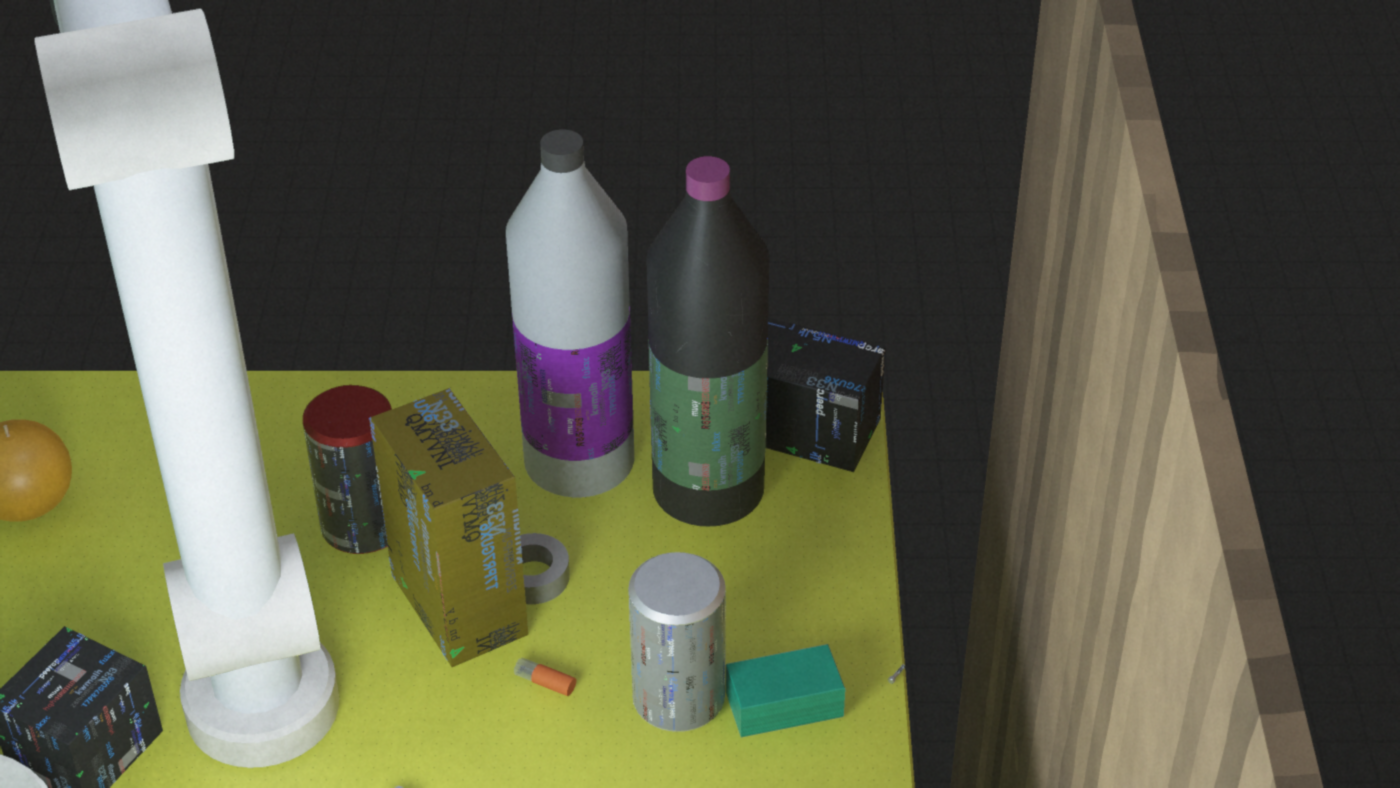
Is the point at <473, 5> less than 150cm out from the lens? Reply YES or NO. NO.
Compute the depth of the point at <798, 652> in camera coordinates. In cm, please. 162
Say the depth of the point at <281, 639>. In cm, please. 152
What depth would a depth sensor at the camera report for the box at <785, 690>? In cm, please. 159
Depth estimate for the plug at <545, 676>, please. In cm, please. 163
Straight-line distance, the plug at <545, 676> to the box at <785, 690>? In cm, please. 17
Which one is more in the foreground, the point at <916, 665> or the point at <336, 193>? point at <916, 665>
